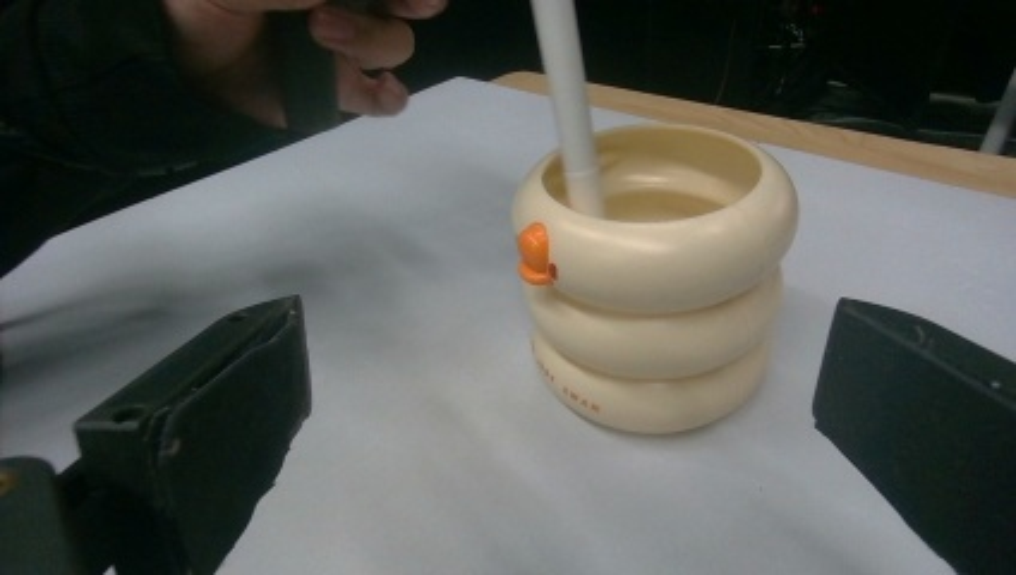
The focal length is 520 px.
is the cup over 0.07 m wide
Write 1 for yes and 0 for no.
1
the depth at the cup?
0.164 m
